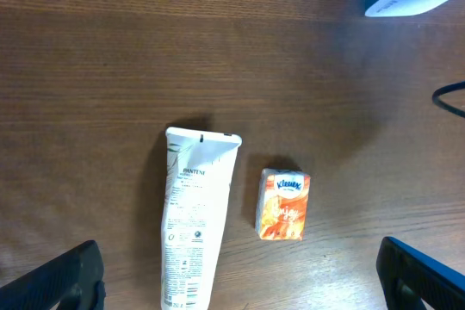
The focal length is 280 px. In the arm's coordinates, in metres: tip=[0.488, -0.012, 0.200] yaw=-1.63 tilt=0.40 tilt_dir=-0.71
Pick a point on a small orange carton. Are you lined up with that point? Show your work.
Small orange carton: at (284, 183)
Going straight down, the gripper lands at: (193, 165)
Error right in the image ≈ 0.096 m
Error up in the image ≈ -0.023 m
Image right, in the arm's axes = (cos(yaw), sin(yaw)) = (cos(-1.63), sin(-1.63)) = (-0.059, -0.998)
Image up, in the arm's axes = (-sin(yaw), cos(yaw)) = (0.998, -0.059)
Move = error right * image right + error up * image up = 0.096 * (-0.059, -0.998) + (-0.023) * (0.998, -0.059) = (-0.029, -0.094) m
Target = tip + move = (0.488, -0.012) + (-0.029, -0.094) = (0.459, -0.106) m
Length of the move = sqrt((-0.029)^2 + (-0.094)^2) = 0.098 m
Lined up (within 0.02 m)? 0.098 >= 0.02, so no
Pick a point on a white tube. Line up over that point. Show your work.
White tube: at (201, 154)
Going straight down, the gripper lands at: (193, 165)
Error right in the image ≈ 0.007 m
Error up in the image ≈ 0.010 m
Image right, in the arm's axes = (cos(yaw), sin(yaw)) = (cos(-1.63), sin(-1.63)) = (-0.059, -0.998)
Image up, in the arm's axes = (-sin(yaw), cos(yaw)) = (0.998, -0.059)
Move = error right * image right + error up * image up = 0.007 * (-0.059, -0.998) + 0.010 * (0.998, -0.059) = (0.010, -0.008) m
Target = tip + move = (0.488, -0.012) + (0.010, -0.008) = (0.498, -0.020) m
Length of the move = sqrt(0.010^2 + (-0.008)^2) = 0.013 m
Lined up to begin with (within 0.02 m)? 0.013 < 0.02, so yes
